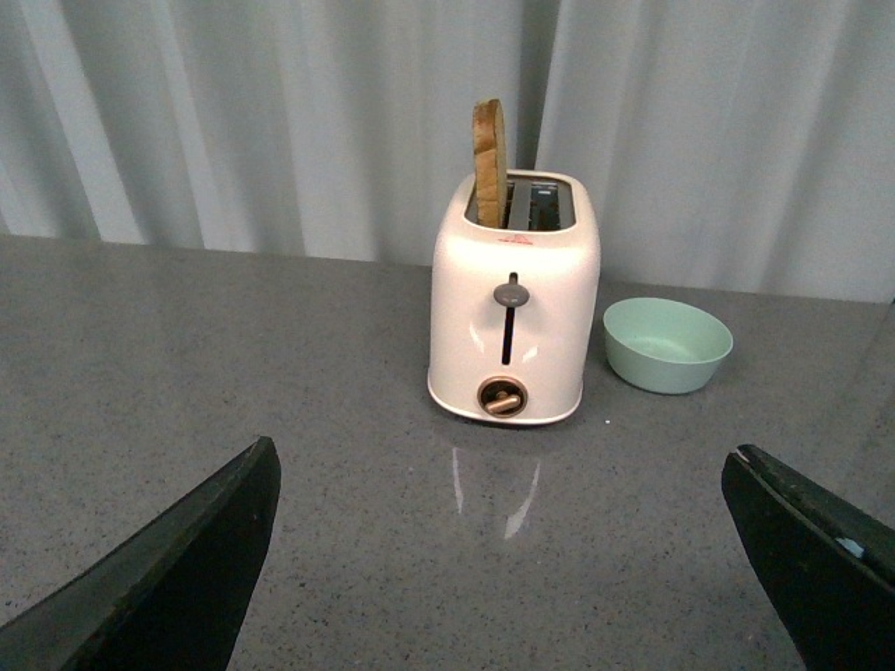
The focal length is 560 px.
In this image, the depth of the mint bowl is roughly 590 millimetres.
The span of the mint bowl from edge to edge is 116 millimetres.
